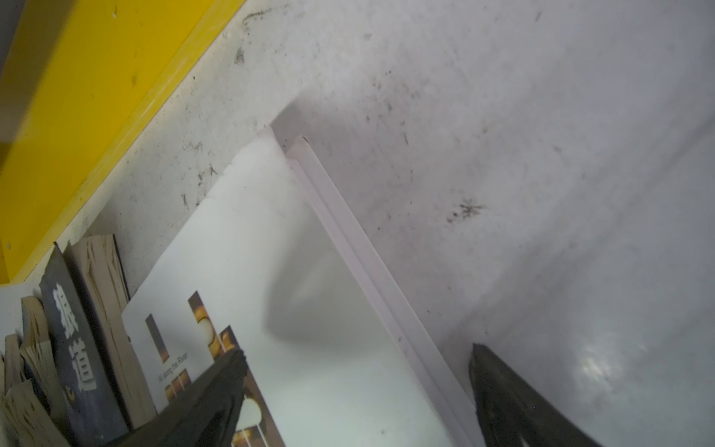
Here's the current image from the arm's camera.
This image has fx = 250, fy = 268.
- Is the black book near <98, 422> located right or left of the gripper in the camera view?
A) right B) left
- B
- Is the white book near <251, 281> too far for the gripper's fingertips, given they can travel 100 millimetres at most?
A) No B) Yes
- A
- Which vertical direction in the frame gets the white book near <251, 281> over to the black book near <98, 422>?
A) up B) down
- B
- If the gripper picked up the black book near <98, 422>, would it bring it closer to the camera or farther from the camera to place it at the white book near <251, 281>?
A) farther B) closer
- B
